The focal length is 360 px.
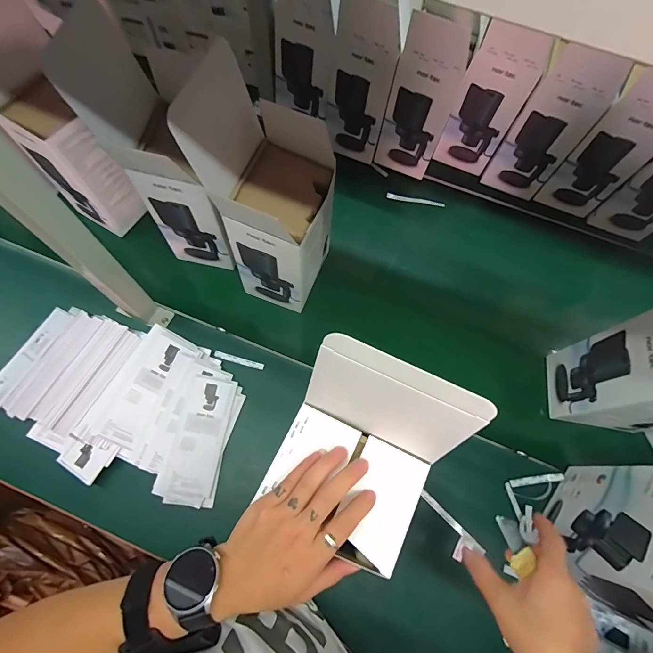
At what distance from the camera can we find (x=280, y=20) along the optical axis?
62.9 cm

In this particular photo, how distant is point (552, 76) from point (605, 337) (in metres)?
0.42

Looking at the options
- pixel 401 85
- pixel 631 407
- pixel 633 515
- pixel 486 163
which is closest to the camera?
pixel 633 515

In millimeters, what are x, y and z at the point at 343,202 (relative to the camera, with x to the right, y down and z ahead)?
(36, -261, 768)

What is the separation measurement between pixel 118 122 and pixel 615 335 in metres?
0.78

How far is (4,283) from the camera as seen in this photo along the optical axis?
992mm

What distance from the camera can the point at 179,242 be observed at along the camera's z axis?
2.145 ft

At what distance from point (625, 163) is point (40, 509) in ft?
4.82

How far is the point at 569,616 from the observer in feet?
1.02

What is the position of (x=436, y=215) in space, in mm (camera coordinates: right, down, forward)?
(246, -248, 810)

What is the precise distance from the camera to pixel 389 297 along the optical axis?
2.832 ft

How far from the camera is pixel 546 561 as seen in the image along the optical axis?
1.150 ft

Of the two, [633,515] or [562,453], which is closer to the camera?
[633,515]

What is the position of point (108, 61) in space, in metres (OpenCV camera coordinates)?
(-0.274, -0.332, 0.457)

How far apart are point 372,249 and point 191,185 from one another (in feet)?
1.43

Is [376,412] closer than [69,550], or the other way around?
[376,412]

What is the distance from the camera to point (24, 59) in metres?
0.53

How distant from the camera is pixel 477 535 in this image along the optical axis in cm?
55.6

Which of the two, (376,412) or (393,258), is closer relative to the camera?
(376,412)

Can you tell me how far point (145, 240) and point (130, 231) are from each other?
47mm

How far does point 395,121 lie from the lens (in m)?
0.70

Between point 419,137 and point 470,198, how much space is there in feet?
0.60

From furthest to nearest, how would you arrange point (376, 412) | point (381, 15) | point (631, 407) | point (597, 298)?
point (597, 298) > point (381, 15) > point (631, 407) > point (376, 412)
